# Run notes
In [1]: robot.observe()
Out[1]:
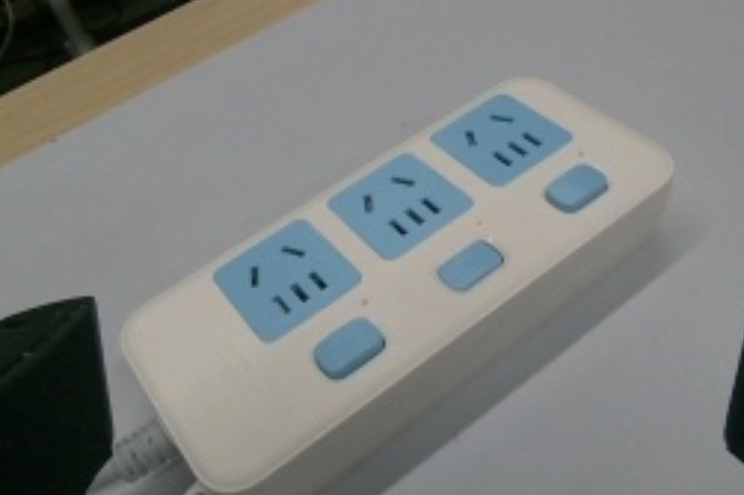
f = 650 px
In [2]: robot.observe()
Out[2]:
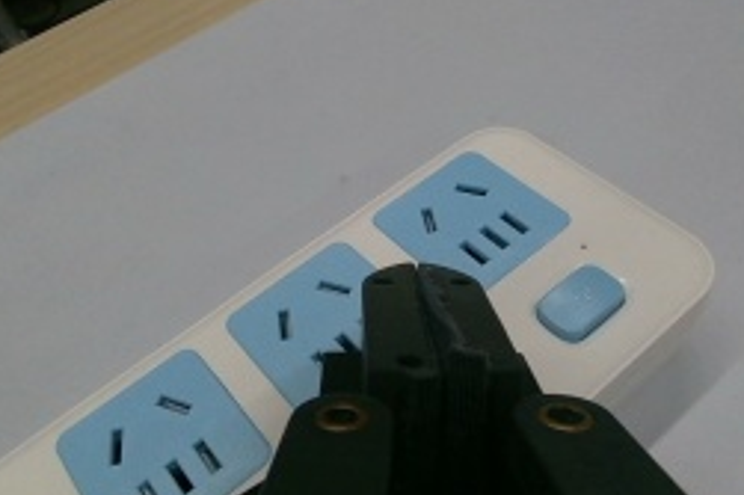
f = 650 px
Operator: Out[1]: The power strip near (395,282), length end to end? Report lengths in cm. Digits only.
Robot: 18.0
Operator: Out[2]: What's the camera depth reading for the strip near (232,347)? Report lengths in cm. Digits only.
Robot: 13.7
